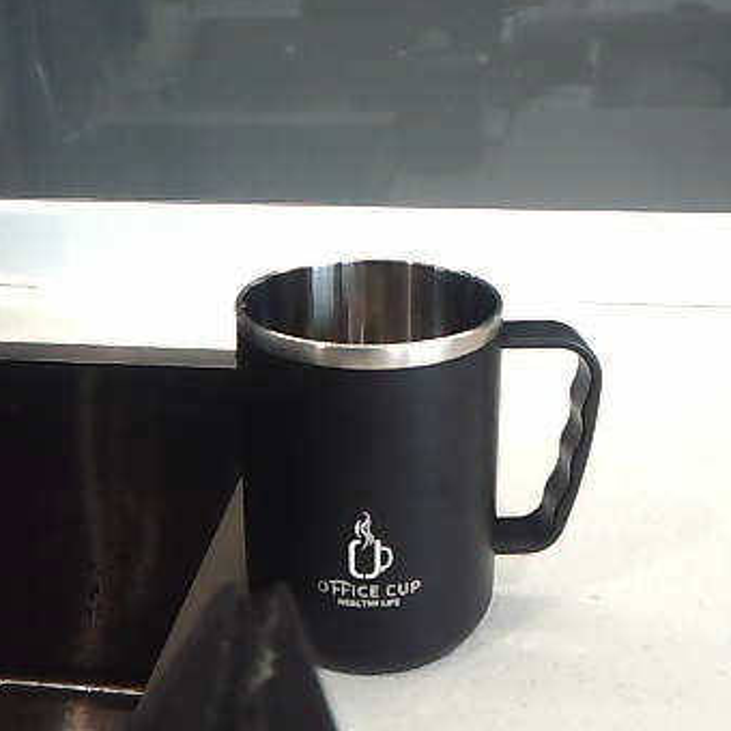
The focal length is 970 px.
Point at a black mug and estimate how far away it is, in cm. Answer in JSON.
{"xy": [368, 357], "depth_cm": 26.7}
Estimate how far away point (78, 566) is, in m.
0.54
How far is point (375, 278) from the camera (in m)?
0.34
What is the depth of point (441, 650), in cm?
30.1
